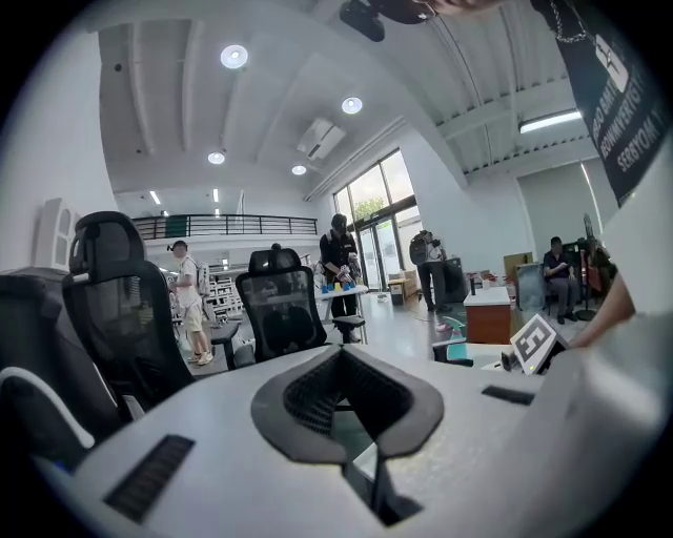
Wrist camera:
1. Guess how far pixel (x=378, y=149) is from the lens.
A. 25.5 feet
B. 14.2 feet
B
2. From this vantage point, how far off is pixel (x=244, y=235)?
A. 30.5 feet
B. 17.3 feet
B
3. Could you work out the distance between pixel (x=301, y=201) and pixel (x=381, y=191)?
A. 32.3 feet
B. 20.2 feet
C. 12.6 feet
C
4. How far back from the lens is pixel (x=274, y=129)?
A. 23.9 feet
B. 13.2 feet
B
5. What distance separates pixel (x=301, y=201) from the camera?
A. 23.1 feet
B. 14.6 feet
A
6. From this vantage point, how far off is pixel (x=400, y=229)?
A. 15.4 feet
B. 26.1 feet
A
